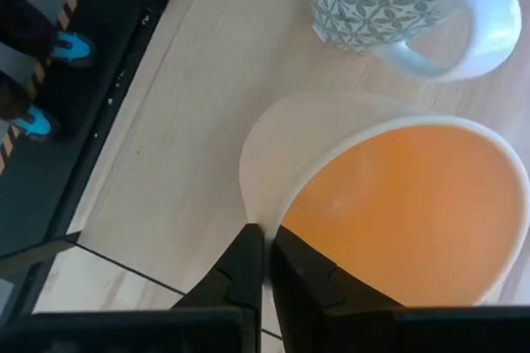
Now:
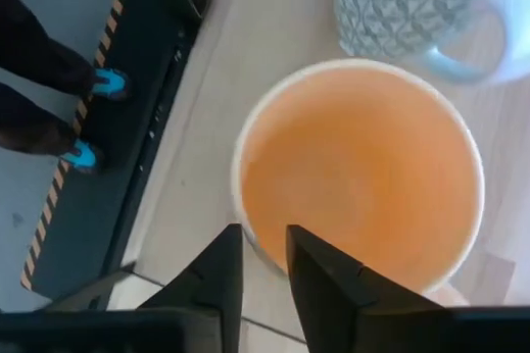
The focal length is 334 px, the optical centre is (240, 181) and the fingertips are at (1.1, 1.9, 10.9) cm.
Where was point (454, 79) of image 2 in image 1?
[418, 71]
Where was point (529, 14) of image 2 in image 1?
[495, 12]
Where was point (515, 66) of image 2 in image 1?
[475, 64]
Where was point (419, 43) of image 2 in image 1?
[389, 33]
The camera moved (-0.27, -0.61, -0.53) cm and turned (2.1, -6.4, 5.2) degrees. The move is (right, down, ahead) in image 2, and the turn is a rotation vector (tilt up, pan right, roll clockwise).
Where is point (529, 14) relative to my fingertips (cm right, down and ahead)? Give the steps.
Same point in image 1: (495, 12)
Lens distortion: small
With the camera's turn undone = (495, 12) rotated by (-2.1, 6.4, -5.2) degrees = (536, -14)
Parallax in y = -14 - 14 = -28 px
Pixels from centre = -14 - 181 = -195 px
Depth = (focal length × move down - pixels from centre × move ahead) / parallax = (334 × (-0.61) - (-195) × (-0.53)) / (-28) = (-203.74 - 103.35) / (-28) = -307.09 / (-28) = 11.0 cm
Right of the camera = (x - centre x) × depth / focal length = (529 - 240) × 11.0 / 334 = 9.5 cm
Down from the camera = (y - centre y) × depth / focal length = (14 - 181) × 11.0 / 334 = -5.5 cm
Offset = (right, down, depth) - fingertips = (9.5, -5.5, 11.0) - (1.1, 1.9, 10.9) = (8.4, -7.4, 0.1) cm
Would closing now pinch that exact spot? no
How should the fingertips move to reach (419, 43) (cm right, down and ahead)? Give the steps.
Same point in image 1: (389, 33)
Lens distortion: small
With the camera's turn undone = (389, 33) rotated by (-2.1, 6.4, -5.2) degrees = (419, 25)
Parallax in y = 25 - 43 = -18 px
Pixels from centre = 25 - 181 = -156 px
Depth = (focal length × move down - pixels from centre × move ahead) / parallax = (334 × (-0.61) - (-156) × (-0.53)) / (-18) = (-203.74 - 82.68) / (-18) = -286.42 / (-18) = 15.9 cm
Right of the camera ≈ 8.6 cm
Down from the camera ≈ -6.7 cm
Offset = (right, down, depth) - fingertips = (8.6, -6.7, 15.9) - (1.1, 1.9, 10.9) = (7.5, -8.6, 5.0) cm
Would closing now pinch that exact spot? no
